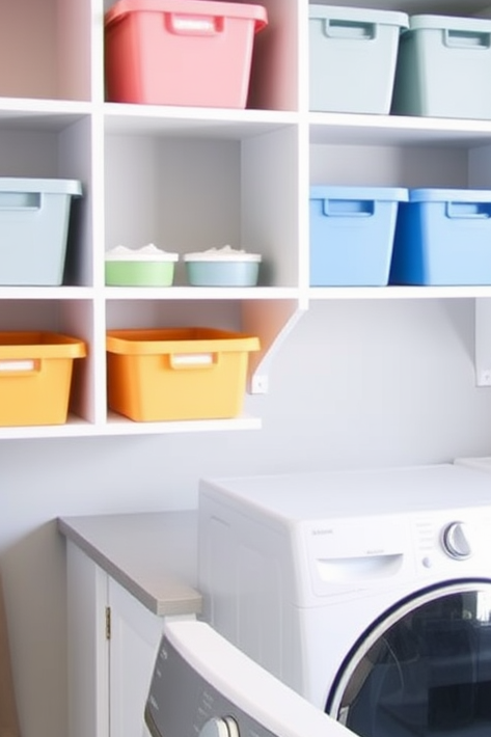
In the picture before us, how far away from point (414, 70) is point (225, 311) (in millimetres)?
676

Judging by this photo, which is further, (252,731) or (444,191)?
(444,191)

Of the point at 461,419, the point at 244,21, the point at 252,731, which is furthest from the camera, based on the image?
the point at 461,419

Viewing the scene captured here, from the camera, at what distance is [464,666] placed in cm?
234

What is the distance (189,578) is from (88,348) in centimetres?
51

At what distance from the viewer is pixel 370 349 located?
10.3 ft

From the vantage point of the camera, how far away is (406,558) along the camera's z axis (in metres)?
2.31

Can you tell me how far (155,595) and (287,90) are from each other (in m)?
1.08

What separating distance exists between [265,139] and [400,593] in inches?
41.9

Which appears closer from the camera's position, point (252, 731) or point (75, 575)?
point (252, 731)

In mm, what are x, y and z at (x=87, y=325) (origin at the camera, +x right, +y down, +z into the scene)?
(-311, -85, 2647)

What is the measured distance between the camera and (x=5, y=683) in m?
2.78

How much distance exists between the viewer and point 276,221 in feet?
9.21

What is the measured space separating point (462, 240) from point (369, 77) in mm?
402

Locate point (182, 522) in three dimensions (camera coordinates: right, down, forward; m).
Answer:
(-0.14, 0.34, 2.91)

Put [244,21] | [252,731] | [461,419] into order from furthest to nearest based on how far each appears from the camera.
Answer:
[461,419], [244,21], [252,731]

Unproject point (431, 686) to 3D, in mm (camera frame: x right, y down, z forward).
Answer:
(324, 554, 2317)

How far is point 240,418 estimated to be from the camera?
277 cm

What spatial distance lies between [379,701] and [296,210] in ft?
3.26

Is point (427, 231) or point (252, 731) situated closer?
point (252, 731)

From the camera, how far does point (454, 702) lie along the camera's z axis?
2322mm

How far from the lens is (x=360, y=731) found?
225cm

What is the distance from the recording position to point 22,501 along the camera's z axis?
2892mm
